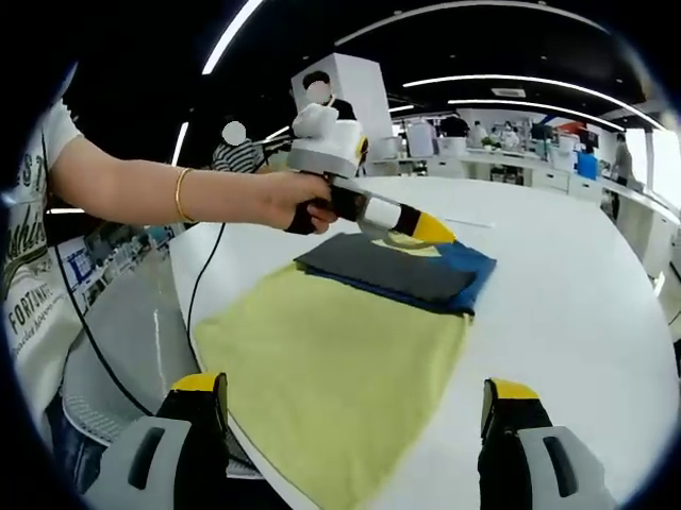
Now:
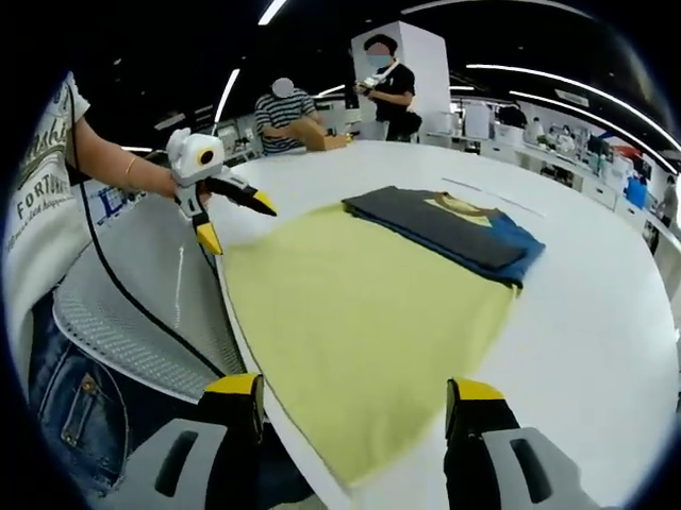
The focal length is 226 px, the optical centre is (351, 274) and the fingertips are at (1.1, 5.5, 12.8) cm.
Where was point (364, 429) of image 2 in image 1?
[344, 473]
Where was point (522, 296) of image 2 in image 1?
[476, 323]
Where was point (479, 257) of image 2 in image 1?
[429, 293]
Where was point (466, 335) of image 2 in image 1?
[422, 375]
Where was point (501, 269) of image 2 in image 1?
[452, 300]
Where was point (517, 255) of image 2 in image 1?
[467, 281]
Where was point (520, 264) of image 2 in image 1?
[471, 289]
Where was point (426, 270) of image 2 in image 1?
[379, 317]
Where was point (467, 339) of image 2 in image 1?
[424, 378]
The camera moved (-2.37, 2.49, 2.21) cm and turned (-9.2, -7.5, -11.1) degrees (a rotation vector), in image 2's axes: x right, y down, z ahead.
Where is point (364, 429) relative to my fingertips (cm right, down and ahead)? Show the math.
Match in image 1: (344, 473)
Lens distortion: too large to triangulate
Depth ≈ 12.5 cm
Right of the camera ≈ 0.9 cm
Down from the camera ≈ 10.4 cm
Offset = (right, down, depth) - fingertips = (0.9, 10.4, 12.5) - (1.1, 5.5, 12.8) = (-0.2, 4.9, -0.3) cm
Between the fingers? no
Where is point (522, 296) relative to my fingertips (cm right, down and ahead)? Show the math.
Match in image 1: (476, 323)
Lens distortion: too large to triangulate
Depth ≈ 19.7 cm
Right of the camera ≈ 19.0 cm
Down from the camera ≈ 2.5 cm
Offset = (right, down, depth) - fingertips = (19.0, 2.5, 19.7) - (1.1, 5.5, 12.8) = (17.9, -3.0, 6.9) cm
Between the fingers? no
